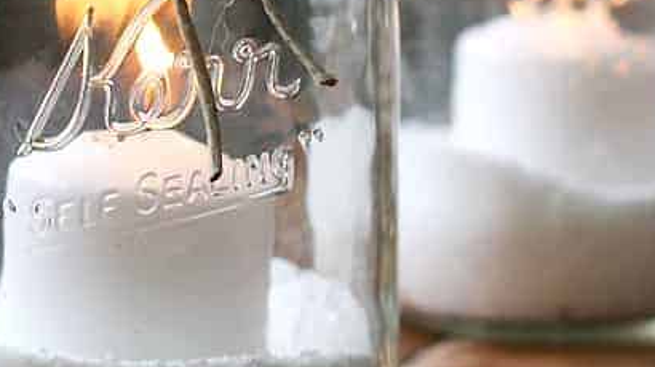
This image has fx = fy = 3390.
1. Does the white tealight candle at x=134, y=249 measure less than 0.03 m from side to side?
No.
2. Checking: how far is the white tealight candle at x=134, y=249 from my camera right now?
0.645 m.
